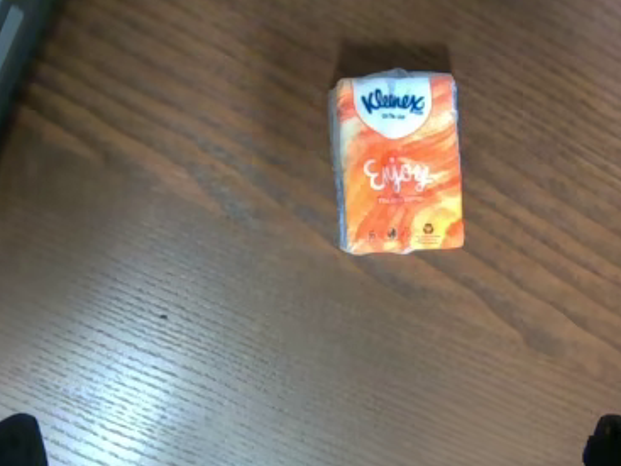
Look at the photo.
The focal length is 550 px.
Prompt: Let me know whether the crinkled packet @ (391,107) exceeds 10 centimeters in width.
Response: nope

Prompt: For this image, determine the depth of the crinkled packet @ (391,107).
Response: about 23.1 centimeters

